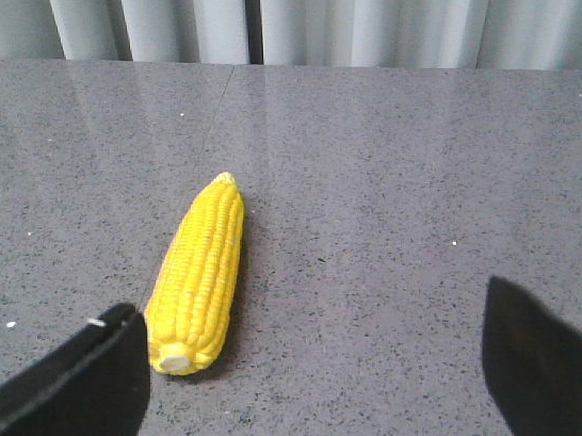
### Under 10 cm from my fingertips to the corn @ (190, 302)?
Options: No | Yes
No

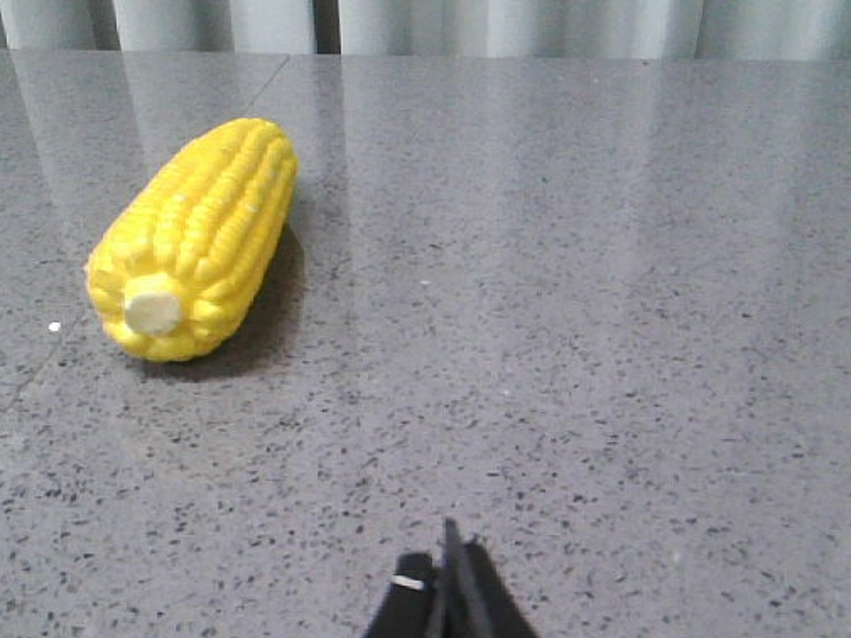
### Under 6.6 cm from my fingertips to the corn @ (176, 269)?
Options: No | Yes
No

